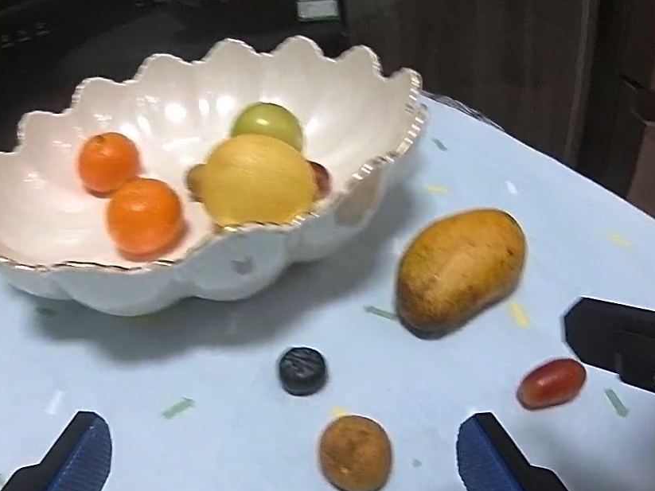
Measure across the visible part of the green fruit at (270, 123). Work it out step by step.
True size ≈ 4.2 cm
Opposite edges: (237, 116), (301, 130)
Size in the image = √((301 - 237)² + (130 - 116)²) = 66 px
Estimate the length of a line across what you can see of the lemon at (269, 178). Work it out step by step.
True size ≈ 5.8 cm
Opposite edges: (203, 182), (314, 176)
Size in the image = √((314 - 203)² + (182 - 176)²) = 111 px
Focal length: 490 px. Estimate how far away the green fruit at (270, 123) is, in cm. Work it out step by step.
Depth = focal length × true size / size in the image = 490 × 4.2 / 66 = 31.2 cm
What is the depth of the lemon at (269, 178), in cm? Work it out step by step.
Depth = focal length × true size / size in the image = 490 × 5.8 / 111 = 25.6 cm
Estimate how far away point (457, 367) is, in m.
0.199
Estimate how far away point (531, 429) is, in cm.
17.0
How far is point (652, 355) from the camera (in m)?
0.088
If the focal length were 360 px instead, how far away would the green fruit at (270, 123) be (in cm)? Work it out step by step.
Depth = focal length × true size / size in the image = 360 × 4.2 / 66 = 22.9 cm
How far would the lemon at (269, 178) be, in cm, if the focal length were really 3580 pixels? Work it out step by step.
Depth = focal length × true size / size in the image = 3580 × 5.8 / 111 = 187.1 cm
